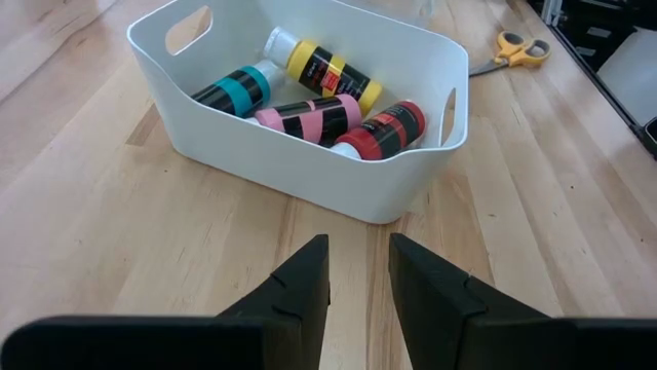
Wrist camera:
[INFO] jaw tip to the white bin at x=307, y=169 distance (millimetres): 95
